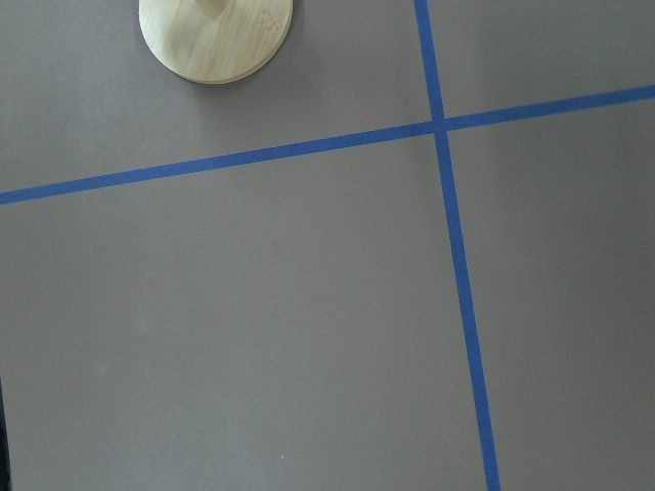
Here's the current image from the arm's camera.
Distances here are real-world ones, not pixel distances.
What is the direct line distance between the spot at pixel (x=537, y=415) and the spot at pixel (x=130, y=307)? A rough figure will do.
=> About 33 centimeters.
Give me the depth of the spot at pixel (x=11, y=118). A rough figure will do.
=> About 41 centimeters.
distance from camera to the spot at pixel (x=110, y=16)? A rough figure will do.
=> About 40 centimeters.
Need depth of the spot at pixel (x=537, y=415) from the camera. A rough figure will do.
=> About 36 centimeters.
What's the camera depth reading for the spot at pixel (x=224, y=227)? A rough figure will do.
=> About 39 centimeters.
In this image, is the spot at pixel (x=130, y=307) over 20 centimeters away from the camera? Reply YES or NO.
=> YES.
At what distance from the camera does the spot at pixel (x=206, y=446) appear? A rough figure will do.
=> About 39 centimeters.
